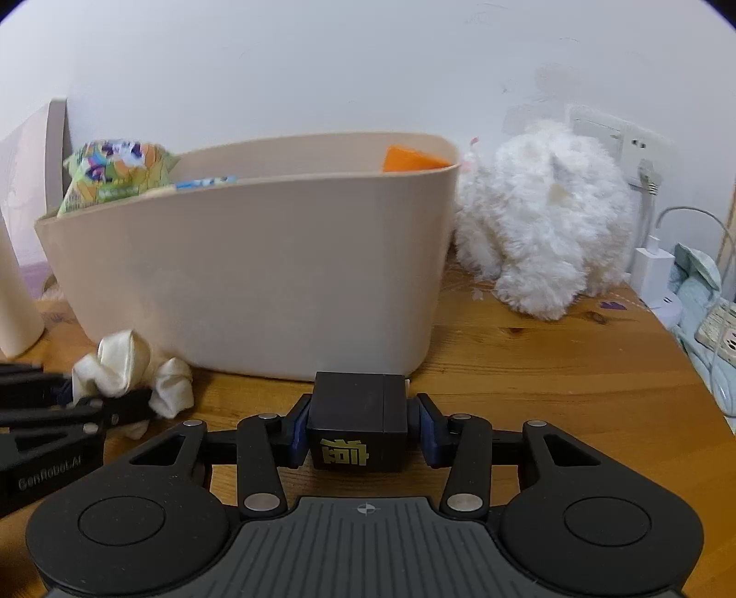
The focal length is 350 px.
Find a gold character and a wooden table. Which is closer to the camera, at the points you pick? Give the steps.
Gold character: pixel (358, 453), depth ~ 11.9 cm
Wooden table: pixel (552, 391), depth ~ 18.3 cm
Comparison: 11.9 < 18.3
Answer: gold character
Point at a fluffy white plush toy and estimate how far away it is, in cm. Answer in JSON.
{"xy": [543, 230], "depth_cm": 19.6}
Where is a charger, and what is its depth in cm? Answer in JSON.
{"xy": [653, 272], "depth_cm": 25.5}
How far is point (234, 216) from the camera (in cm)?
12.5
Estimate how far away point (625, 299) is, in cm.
25.9
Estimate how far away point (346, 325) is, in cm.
15.8
